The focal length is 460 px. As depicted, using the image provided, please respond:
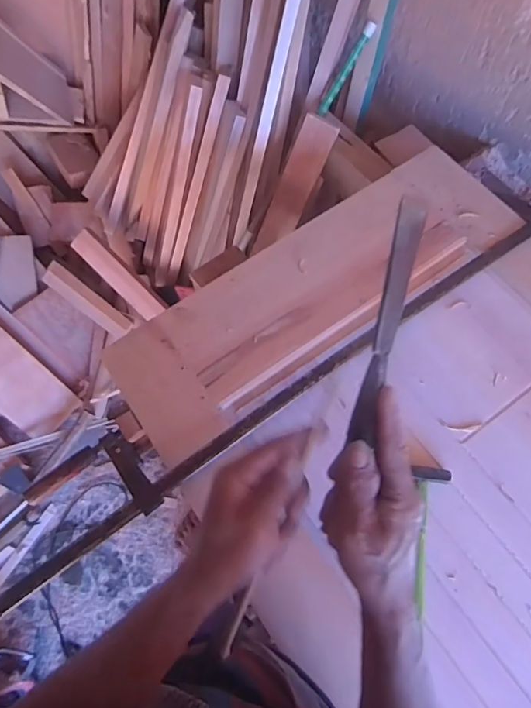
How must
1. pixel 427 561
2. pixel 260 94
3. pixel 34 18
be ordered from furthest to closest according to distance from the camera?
pixel 34 18 → pixel 260 94 → pixel 427 561

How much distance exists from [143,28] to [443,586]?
1.528m

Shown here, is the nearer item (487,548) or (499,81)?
(487,548)

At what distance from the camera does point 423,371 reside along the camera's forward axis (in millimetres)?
756

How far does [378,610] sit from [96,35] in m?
1.651

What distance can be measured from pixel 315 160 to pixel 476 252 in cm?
42.7

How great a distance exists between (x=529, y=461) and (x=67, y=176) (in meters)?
1.600

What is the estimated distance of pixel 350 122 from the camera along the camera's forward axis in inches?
42.93

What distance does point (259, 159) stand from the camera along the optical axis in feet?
3.594

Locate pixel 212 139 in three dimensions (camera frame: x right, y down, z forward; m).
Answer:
(-0.134, -0.548, 1.191)

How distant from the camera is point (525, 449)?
691mm

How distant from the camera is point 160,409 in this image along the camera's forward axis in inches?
29.35

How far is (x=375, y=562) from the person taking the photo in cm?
33.4

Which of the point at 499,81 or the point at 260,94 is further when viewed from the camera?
the point at 260,94

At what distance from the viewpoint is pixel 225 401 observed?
2.465 ft

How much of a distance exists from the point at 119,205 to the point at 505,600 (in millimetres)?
1389

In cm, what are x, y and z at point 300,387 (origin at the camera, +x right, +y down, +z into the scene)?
(5.7, 5.5, 74.0)

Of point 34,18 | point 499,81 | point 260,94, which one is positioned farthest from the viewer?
point 34,18

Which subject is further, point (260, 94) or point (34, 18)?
point (34, 18)

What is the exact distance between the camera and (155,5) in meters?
1.269

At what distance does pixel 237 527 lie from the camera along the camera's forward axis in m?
0.334

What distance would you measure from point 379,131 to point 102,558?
1429 millimetres

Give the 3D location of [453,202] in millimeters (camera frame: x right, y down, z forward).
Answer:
(359, -289, 873)
